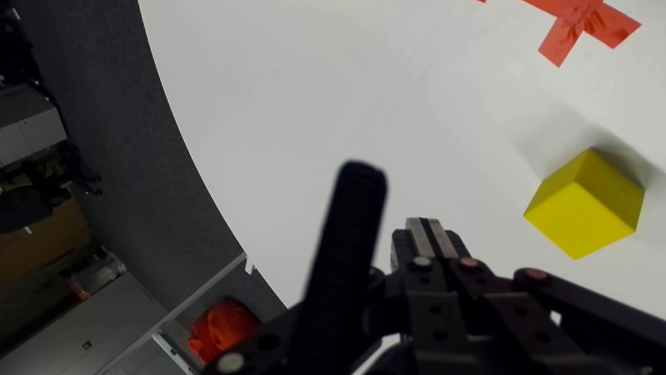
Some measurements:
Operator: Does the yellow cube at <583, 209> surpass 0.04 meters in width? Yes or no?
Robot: Yes
